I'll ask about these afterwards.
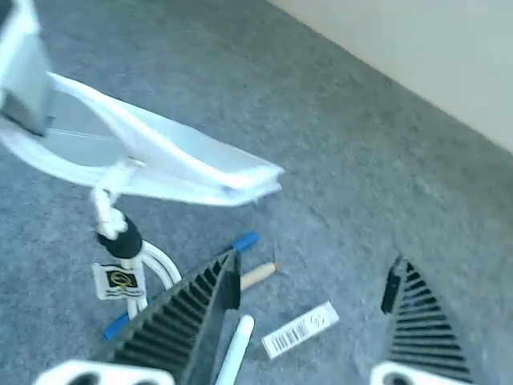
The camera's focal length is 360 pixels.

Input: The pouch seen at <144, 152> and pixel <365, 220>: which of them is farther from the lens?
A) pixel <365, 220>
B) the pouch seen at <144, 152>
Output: A
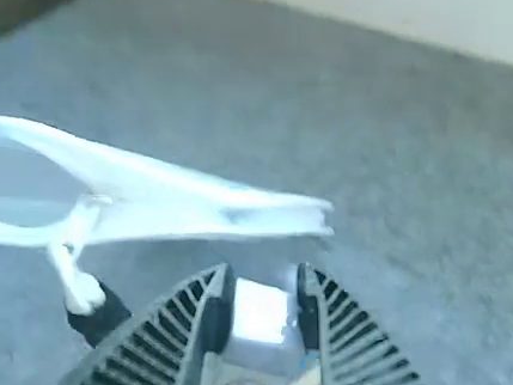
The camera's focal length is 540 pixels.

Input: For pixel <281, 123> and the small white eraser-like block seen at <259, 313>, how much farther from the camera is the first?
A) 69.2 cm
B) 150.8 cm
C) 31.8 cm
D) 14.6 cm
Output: C
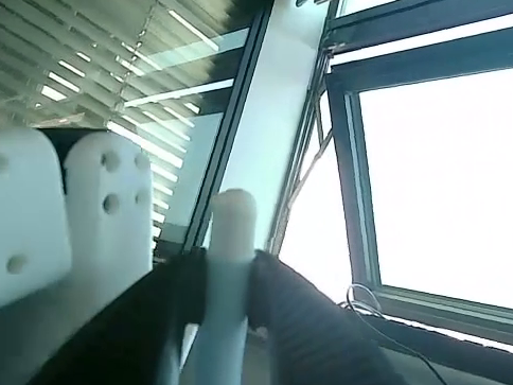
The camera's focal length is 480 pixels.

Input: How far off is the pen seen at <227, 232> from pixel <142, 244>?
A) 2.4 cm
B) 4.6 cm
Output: A
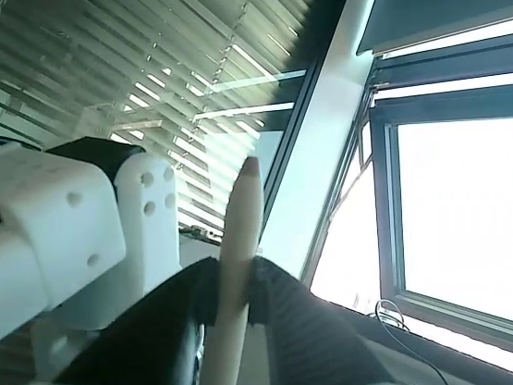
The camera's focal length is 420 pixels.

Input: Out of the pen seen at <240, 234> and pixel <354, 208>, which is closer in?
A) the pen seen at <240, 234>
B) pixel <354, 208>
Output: A
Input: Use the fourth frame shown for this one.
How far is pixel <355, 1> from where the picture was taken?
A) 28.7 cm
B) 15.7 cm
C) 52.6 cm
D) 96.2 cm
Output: D
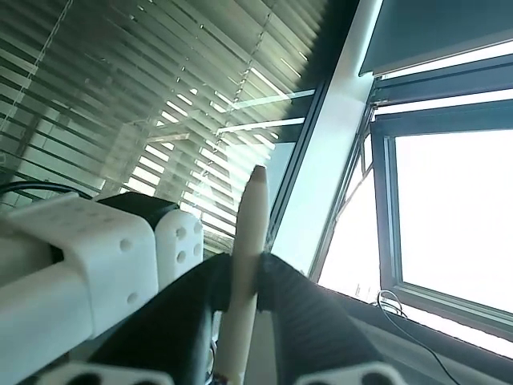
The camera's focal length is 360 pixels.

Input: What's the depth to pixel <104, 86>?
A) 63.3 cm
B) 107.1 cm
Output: A
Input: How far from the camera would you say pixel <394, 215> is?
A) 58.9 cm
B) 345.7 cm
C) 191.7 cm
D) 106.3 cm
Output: D
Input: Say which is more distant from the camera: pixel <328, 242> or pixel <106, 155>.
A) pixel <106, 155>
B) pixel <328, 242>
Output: B
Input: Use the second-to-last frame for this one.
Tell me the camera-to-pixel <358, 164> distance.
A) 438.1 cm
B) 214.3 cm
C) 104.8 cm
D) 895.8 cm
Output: C
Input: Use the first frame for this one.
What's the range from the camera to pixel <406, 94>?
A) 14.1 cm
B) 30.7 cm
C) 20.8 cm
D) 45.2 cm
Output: D
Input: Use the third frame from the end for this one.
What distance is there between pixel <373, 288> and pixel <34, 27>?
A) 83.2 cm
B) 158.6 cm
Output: A
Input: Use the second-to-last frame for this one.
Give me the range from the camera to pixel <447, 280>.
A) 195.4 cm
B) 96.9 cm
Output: B
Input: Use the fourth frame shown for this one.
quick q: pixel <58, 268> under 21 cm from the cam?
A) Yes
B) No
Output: A
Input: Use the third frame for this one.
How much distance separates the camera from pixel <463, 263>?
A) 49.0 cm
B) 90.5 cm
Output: B
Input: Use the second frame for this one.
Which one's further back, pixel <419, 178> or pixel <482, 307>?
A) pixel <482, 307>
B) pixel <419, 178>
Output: B
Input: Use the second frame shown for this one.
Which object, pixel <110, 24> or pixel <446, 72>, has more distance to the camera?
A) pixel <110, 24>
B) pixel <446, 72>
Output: A
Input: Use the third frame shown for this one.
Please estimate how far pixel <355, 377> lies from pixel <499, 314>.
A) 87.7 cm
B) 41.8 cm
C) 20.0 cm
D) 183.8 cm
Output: A
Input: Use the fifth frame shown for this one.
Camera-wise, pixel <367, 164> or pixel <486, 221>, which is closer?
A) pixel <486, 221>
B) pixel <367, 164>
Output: A
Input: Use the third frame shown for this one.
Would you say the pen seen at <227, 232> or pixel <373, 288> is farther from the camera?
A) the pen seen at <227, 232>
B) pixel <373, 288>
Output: B
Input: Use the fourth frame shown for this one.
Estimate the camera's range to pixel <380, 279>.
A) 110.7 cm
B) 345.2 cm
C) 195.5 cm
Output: A
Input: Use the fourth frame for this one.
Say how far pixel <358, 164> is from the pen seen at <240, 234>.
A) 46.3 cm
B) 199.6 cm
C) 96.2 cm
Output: C
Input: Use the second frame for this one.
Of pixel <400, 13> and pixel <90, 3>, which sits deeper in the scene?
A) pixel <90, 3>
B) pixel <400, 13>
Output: A
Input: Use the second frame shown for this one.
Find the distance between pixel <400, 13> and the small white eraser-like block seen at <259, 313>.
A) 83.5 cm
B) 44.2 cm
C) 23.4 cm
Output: B
